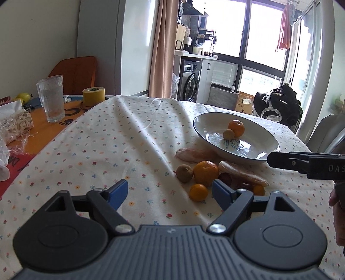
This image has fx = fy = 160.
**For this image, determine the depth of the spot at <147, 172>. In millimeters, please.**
253 millimeters

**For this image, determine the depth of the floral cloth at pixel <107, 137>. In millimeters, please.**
322 millimeters

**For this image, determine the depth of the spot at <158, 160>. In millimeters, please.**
275 millimeters

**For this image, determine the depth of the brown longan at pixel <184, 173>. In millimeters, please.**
236 millimeters

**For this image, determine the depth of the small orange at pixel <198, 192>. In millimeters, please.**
207 millimeters

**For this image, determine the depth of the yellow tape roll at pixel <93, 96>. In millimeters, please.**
467 millimeters

